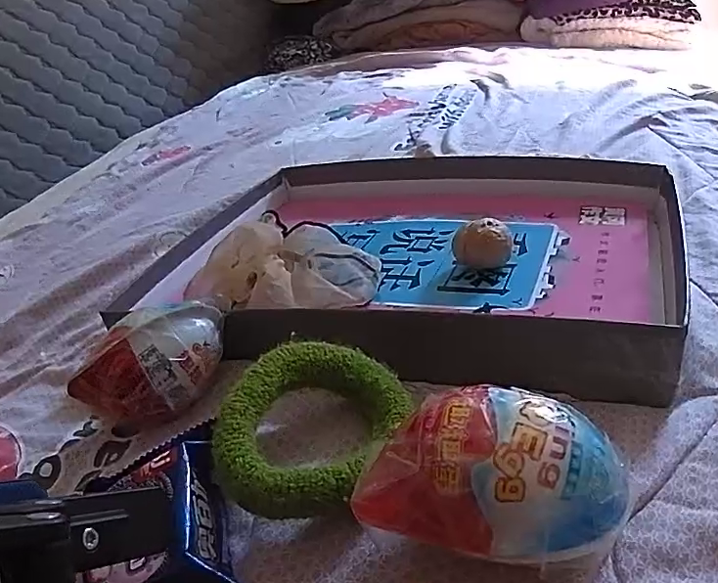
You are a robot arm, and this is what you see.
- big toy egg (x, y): 493,475
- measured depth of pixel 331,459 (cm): 21.8
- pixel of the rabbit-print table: not in frame
